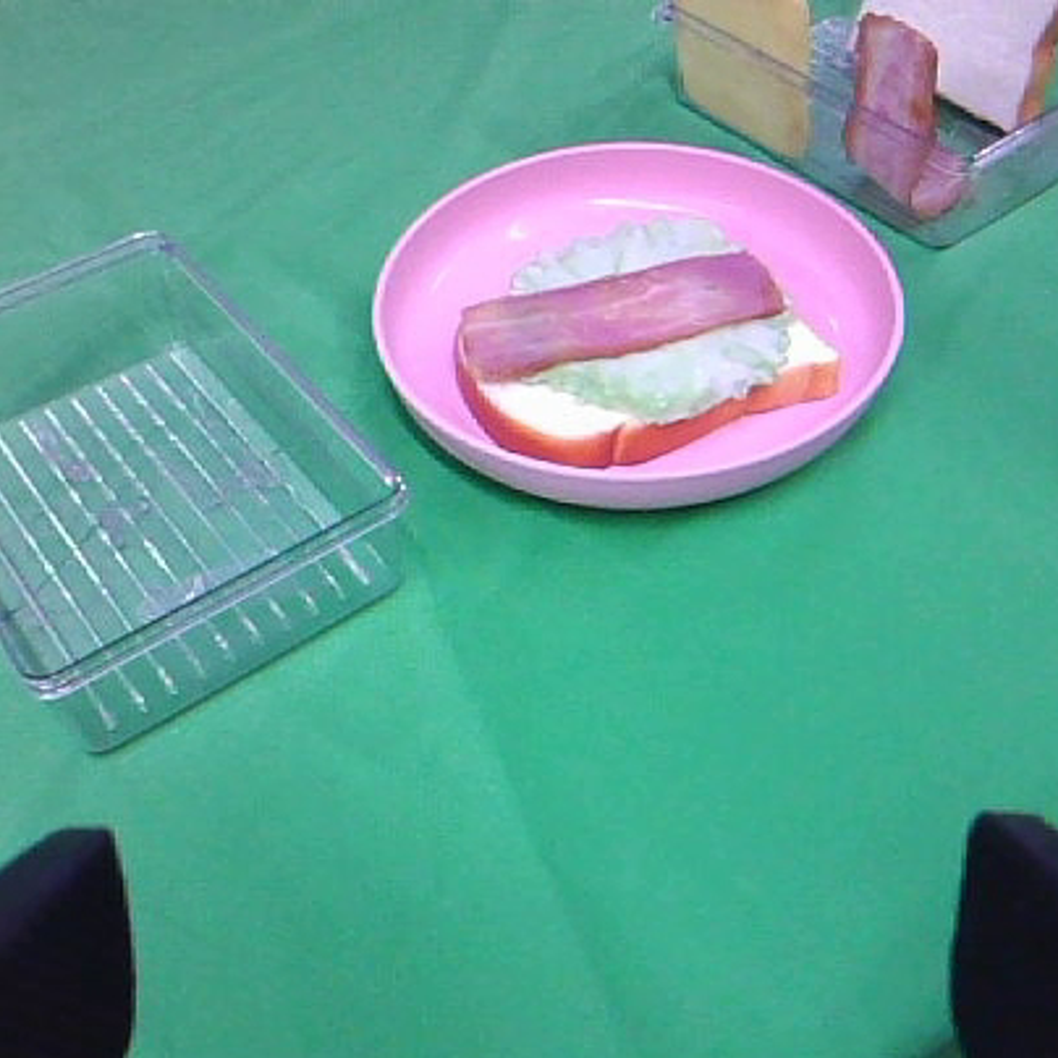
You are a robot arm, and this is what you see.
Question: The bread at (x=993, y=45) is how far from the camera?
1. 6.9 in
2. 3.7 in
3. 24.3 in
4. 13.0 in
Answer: 3

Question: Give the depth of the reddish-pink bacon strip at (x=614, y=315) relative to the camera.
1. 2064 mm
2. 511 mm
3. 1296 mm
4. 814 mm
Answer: 2

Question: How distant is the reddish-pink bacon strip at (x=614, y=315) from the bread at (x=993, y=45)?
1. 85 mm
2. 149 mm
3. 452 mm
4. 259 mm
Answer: 4

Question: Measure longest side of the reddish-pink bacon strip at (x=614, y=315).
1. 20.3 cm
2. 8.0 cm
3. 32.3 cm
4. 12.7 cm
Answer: 4

